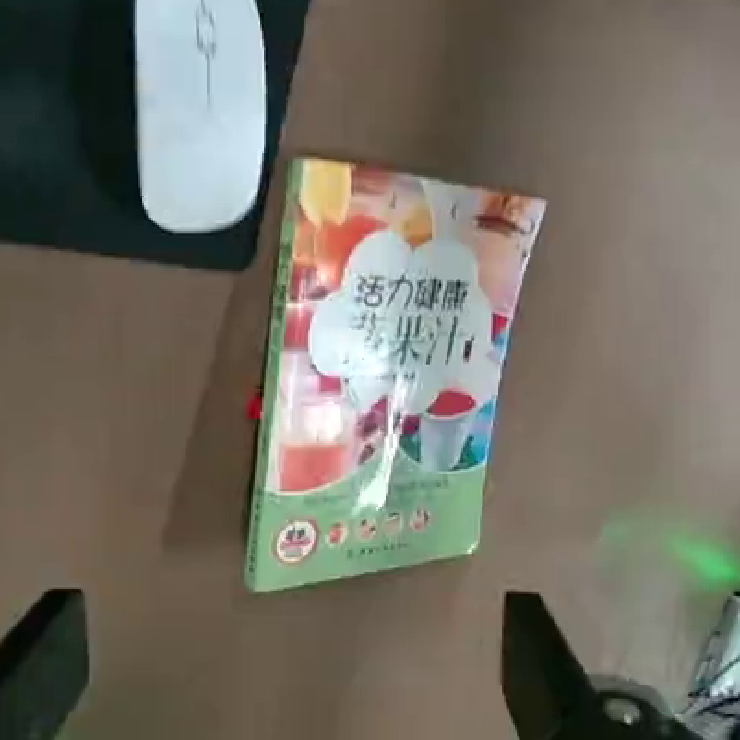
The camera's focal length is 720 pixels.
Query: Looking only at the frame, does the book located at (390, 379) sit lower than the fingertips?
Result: No.
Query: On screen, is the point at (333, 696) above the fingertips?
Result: No.
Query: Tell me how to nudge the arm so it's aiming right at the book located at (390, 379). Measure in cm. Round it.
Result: Move the gripper 4 centimetres right and 1 centimetre up.
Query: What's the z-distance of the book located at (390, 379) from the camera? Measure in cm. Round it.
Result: 43 centimetres or so.
